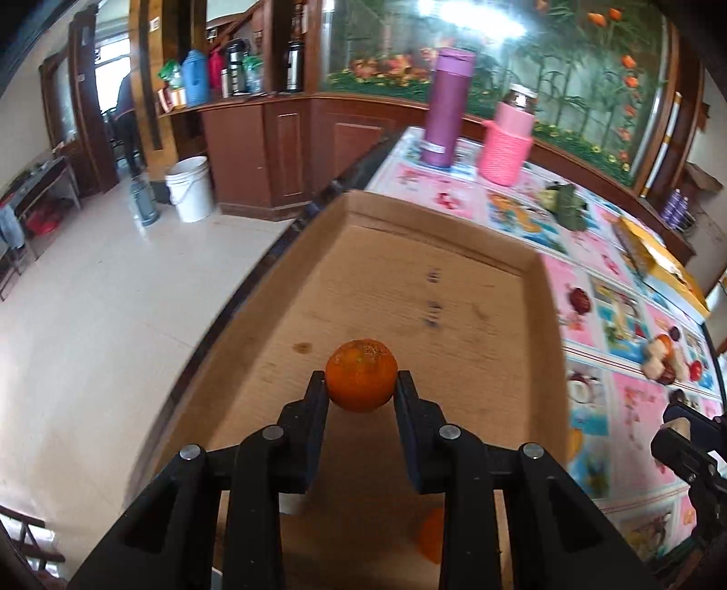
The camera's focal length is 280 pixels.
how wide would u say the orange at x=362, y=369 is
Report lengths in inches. roughly 1.2 inches
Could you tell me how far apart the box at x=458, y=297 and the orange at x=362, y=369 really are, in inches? roughly 5.8 inches
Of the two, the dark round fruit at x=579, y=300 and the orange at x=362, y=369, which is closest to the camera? the orange
